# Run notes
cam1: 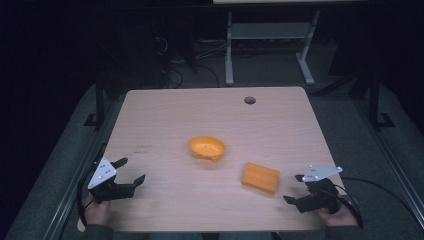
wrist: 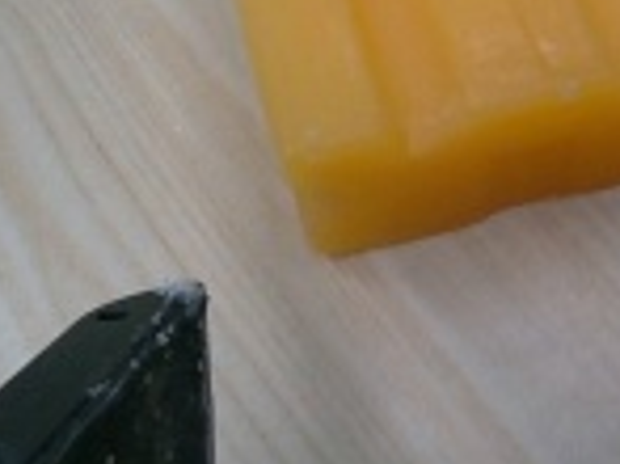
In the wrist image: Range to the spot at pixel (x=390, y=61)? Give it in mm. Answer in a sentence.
The range from the camera to the spot at pixel (x=390, y=61) is 125 mm.
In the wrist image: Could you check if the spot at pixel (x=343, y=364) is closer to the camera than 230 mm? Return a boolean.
True
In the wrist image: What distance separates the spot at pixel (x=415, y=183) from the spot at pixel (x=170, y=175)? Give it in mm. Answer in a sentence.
The actual distance between the spot at pixel (x=415, y=183) and the spot at pixel (x=170, y=175) is close to 48 mm.
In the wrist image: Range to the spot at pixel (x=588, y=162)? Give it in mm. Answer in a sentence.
The z-distance from the camera to the spot at pixel (x=588, y=162) is 134 mm.
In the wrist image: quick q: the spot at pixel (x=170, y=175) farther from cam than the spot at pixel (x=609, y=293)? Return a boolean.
True
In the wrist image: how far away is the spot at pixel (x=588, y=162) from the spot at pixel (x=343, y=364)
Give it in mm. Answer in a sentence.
The vector from the spot at pixel (x=343, y=364) to the spot at pixel (x=588, y=162) has a length of 48 mm.
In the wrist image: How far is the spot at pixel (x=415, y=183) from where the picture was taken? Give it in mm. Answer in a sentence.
The distance from the camera to the spot at pixel (x=415, y=183) is 127 mm.
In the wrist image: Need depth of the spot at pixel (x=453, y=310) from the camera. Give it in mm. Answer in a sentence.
The depth of the spot at pixel (x=453, y=310) is 138 mm.
